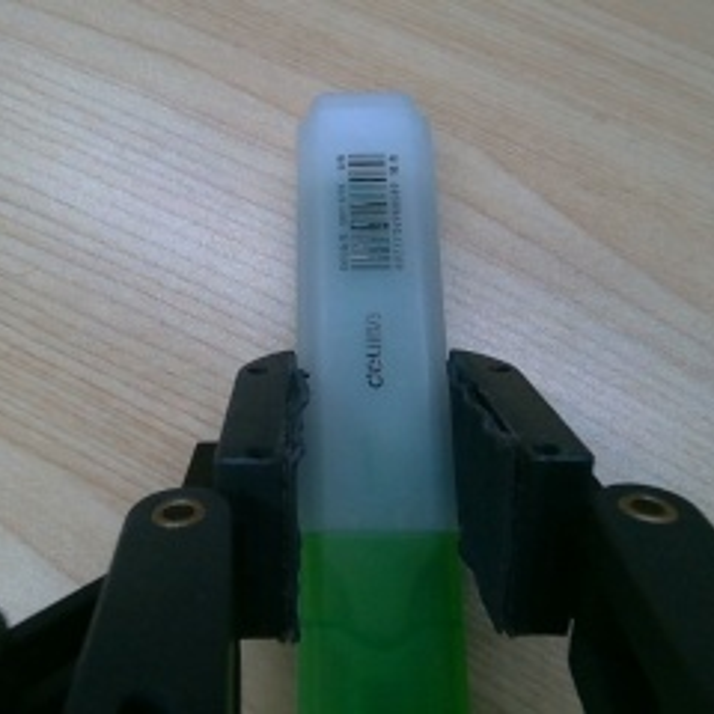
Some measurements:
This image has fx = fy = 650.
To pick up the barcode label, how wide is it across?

1 centimeter

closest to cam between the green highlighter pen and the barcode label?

The green highlighter pen

